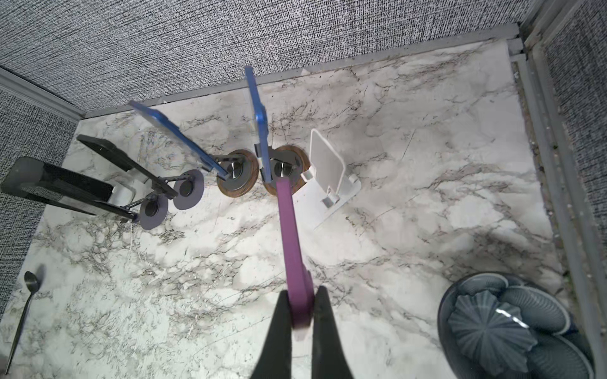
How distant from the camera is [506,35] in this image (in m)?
0.345

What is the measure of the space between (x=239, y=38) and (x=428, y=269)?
1.652 feet

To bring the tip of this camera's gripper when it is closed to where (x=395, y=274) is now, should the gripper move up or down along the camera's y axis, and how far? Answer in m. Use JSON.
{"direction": "down", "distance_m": 0.068}

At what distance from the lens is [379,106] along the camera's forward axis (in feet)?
1.202

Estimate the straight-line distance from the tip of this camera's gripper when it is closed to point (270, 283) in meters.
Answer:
0.272

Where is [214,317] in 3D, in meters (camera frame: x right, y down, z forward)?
(-0.135, 0.214, 0.357)

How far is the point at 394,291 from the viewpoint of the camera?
28.5 cm

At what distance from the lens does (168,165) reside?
0.498m

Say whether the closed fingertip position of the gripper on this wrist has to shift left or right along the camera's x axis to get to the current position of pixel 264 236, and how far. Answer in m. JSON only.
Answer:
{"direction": "left", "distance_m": 0.053}

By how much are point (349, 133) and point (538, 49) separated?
0.303m

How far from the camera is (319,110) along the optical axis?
0.404m

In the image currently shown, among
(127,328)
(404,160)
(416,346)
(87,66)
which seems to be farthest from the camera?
(87,66)

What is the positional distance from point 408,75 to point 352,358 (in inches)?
16.36

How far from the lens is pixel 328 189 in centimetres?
30.0

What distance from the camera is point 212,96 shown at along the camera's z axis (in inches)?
20.29

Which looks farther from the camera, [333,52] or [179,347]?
[333,52]

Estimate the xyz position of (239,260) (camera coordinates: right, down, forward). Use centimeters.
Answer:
(-9.8, 12.9, 37.2)

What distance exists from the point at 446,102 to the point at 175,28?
1.704 ft

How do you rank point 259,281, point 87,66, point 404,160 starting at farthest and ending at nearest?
point 87,66
point 259,281
point 404,160

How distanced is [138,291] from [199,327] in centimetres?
16.5

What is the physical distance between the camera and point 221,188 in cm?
42.1

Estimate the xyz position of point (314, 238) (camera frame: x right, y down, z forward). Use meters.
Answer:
(0.030, 0.085, 0.340)

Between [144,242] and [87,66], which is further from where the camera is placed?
[87,66]

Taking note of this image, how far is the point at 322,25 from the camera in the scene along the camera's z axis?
1.285 ft

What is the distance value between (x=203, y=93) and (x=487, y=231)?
613mm

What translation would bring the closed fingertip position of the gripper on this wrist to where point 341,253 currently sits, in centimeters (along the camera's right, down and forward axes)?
(7.1, 5.1, 22.6)

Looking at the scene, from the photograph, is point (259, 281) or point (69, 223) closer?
point (259, 281)
